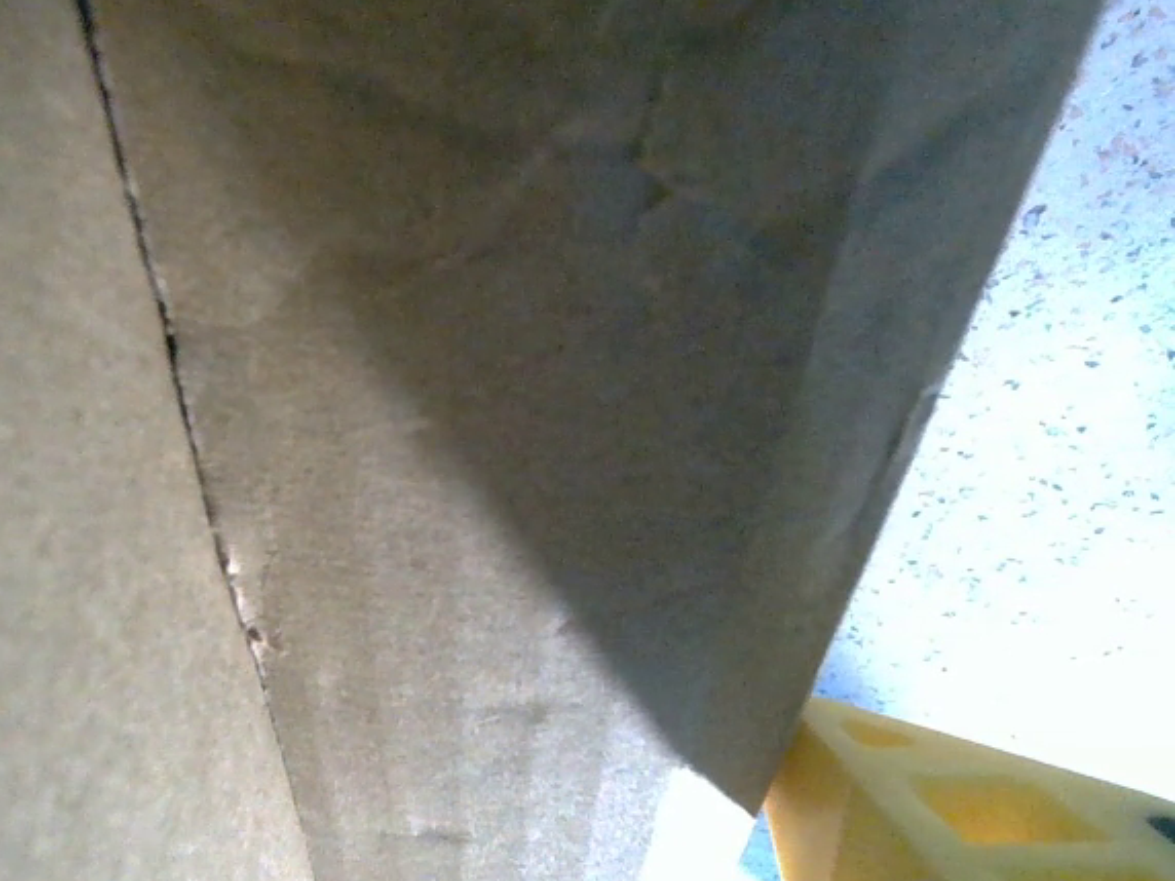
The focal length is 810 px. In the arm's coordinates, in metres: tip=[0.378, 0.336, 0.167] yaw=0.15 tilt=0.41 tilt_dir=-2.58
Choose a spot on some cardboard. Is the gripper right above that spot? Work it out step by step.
Cardboard: at (574, 259)
Spot straight below the gripper: (532, 742)
Offset right in the image ≈ 0.006 m
Offset up in the image ≈ 0.063 m
Image right, in the arm's axes = (cos(yaw), sin(yaw)) = (cos(0.15), sin(0.15)) = (0.989, 0.149)
Image up, in the arm's axes = (-sin(yaw), cos(yaw)) = (-0.149, 0.989)
Move = offset right × image right + offset up × image up = 0.006 × (0.989, 0.149) + 0.063 × (-0.149, 0.989) = (-0.003, 0.063) m
New position = tip + move = (0.378, 0.336) + (-0.003, 0.063) = (0.375, 0.399) m
Length of the move = √((-0.003)² + 0.063²) = 0.063 m
Lined up (within 0.02 m)? 0.063 ≥ 0.02, so no
